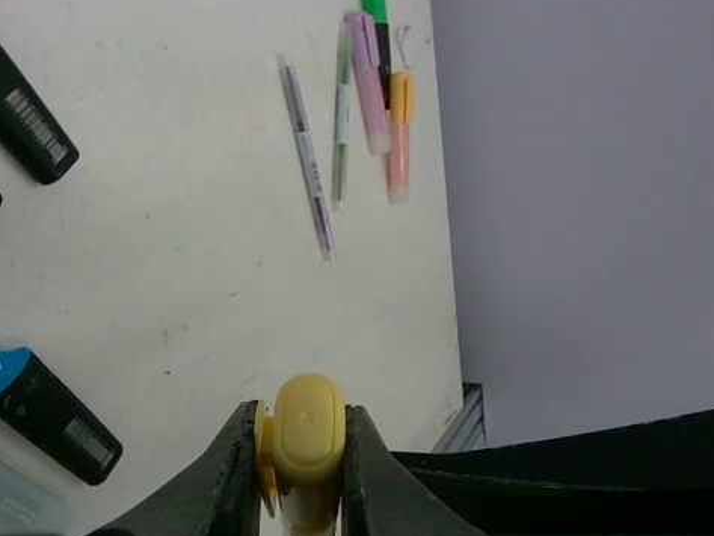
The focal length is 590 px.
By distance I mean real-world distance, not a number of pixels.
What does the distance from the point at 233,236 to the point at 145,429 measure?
12.9 cm

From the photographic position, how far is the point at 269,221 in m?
0.41

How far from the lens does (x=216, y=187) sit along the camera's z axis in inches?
14.15

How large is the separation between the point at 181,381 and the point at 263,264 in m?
0.10

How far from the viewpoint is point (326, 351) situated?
0.47 m

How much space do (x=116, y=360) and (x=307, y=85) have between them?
0.25 meters

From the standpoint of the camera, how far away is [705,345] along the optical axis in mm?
662

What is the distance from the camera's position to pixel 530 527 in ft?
0.52

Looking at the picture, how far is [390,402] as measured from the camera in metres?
0.57

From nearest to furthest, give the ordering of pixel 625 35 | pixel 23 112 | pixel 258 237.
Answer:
pixel 23 112 < pixel 258 237 < pixel 625 35

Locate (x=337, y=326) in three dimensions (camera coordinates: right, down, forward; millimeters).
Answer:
(-16, 49, 485)

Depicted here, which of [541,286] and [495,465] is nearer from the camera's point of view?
[495,465]

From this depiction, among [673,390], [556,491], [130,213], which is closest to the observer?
[556,491]

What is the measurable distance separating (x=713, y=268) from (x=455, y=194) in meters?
0.30

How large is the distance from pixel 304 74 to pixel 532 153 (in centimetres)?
35.3

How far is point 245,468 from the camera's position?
9.9cm

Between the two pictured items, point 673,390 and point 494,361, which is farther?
point 494,361

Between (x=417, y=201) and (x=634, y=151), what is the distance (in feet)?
0.80

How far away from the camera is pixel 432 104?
667 millimetres

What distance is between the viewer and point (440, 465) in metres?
0.16

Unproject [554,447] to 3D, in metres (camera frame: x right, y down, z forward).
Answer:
(0.054, 0.049, 0.158)

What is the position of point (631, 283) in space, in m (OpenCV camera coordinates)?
(0.317, 0.018, 0.683)
